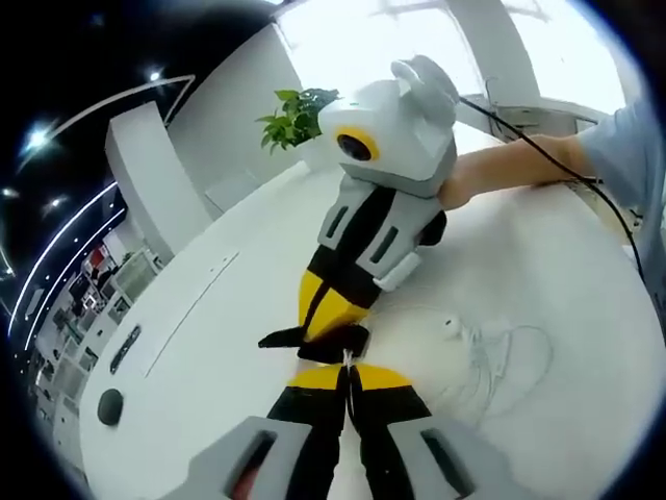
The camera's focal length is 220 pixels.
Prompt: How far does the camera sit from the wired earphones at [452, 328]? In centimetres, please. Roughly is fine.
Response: Depth: 12 cm.

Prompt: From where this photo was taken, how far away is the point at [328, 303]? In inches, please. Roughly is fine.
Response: Close to 6 in.

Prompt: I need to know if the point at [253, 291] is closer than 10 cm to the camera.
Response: No.

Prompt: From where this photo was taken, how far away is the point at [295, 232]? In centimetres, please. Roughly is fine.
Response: It's roughly 35 cm from the lens.

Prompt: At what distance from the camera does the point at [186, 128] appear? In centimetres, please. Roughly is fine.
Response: I'd say 228 cm.

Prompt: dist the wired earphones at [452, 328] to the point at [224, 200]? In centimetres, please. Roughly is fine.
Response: I get 137 cm.

